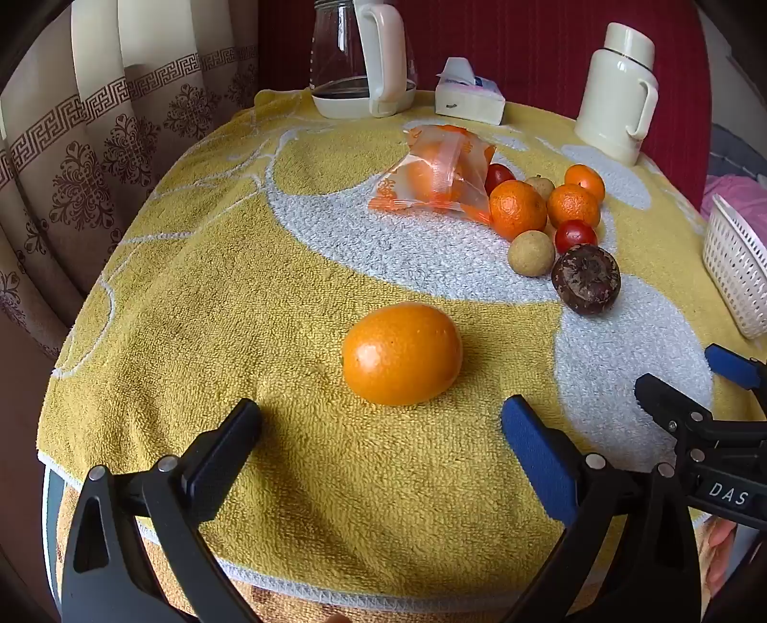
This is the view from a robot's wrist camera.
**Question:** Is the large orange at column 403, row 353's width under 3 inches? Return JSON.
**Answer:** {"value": true}

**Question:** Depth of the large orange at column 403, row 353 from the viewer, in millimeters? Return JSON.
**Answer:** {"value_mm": 94}

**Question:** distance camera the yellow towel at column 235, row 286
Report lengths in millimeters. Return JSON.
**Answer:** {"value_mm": 154}

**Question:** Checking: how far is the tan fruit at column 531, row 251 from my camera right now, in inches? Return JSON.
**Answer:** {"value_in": 5.5}

